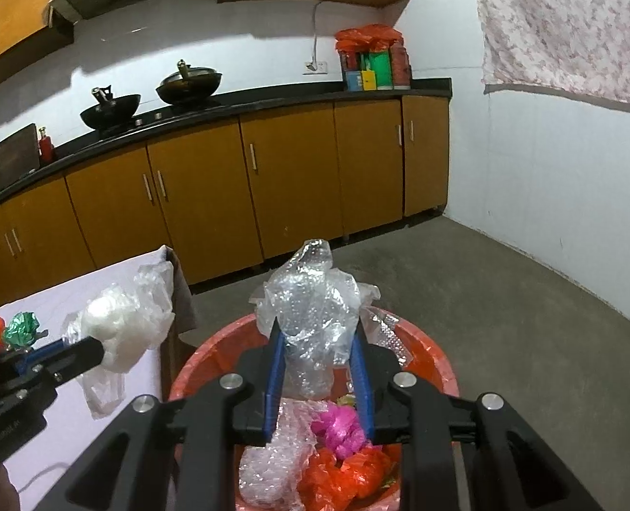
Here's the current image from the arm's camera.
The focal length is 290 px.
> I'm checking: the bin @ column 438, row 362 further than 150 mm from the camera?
Yep
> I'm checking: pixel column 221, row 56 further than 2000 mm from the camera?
Nope
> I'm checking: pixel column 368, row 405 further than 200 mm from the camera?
Nope
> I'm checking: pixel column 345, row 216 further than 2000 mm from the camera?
Nope
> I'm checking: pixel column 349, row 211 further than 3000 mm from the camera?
Nope
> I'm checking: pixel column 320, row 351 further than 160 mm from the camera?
Nope
